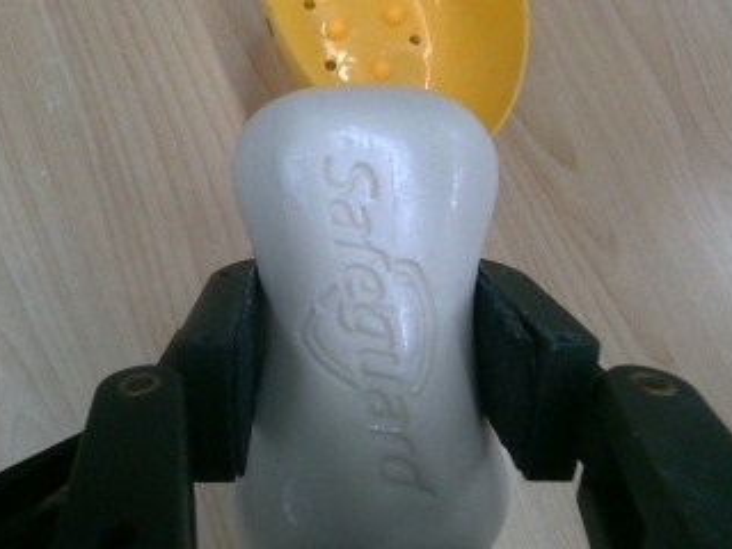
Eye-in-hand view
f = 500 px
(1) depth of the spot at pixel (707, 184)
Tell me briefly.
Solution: Estimated at 212 mm.
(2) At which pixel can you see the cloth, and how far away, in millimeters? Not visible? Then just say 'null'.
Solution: null
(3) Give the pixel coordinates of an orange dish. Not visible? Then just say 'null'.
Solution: (435, 53)
